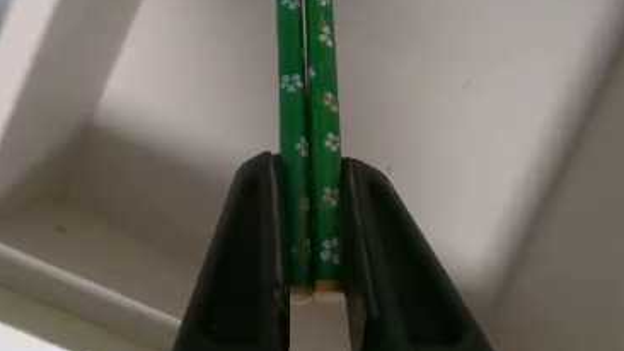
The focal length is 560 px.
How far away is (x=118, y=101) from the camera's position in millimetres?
387

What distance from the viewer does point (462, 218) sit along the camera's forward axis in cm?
42.4

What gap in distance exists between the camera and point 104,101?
38.6 cm

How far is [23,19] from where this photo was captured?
0.824 ft

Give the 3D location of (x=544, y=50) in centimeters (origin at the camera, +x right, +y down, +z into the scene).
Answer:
(16.4, -8.9, 41.1)

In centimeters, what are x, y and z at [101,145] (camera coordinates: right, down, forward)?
(-15.1, -2.1, 39.0)

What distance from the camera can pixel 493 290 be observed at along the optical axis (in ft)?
1.417

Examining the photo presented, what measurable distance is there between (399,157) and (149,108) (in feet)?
0.602

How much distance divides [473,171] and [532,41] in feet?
0.328

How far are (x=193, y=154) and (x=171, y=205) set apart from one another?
0.134 feet

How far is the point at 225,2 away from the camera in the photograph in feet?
1.254

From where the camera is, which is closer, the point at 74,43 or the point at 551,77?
the point at 74,43

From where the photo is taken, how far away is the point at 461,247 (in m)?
0.426

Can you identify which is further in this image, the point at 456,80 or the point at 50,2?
the point at 456,80

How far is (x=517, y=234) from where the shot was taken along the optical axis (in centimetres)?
42.7

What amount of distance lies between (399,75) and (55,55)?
23.2 centimetres

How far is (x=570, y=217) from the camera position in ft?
1.268

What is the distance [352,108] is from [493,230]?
0.465 ft

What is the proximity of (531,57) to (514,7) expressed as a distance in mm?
37

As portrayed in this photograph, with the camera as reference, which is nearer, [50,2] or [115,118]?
[50,2]

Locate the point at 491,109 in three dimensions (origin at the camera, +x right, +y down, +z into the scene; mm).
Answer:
(129, -47, 416)
